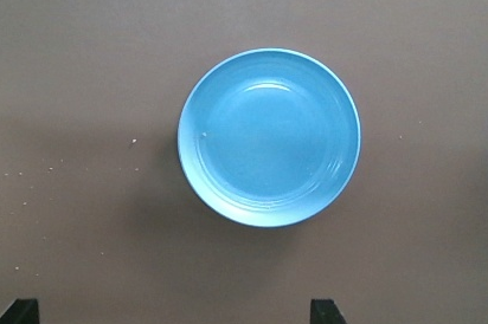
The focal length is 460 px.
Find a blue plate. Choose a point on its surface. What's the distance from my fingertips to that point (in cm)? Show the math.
Where the fingertips would meet: pixel (176, 308), depth ≈ 16.4 cm
Blue plate: pixel (268, 130), depth ≈ 51.5 cm
Ahead = object depth − fingertip depth = 51.5 − 16.4 = 35.1 cm
Right of the fingertips ≈ 8.1 cm
Down from the fingertips ≈ -6.7 cm
Total distance = √(ahead² + right² + down²) = √(35.1² + 8.1² + (-6.7)²) = 36.6 cm
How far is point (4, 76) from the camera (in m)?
0.514
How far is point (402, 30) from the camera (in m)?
0.503
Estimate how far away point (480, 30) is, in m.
0.503
